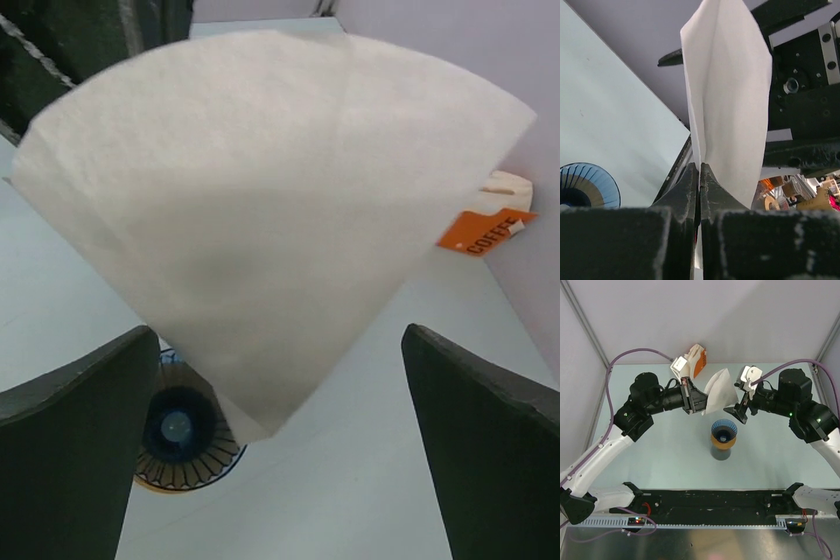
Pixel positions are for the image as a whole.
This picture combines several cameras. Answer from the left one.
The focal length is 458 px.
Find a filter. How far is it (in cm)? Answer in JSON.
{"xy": [266, 223], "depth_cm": 10.5}
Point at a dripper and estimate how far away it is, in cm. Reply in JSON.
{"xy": [179, 432], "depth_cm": 37.2}
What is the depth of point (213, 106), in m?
0.10
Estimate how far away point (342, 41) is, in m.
0.09
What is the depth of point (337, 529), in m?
0.50
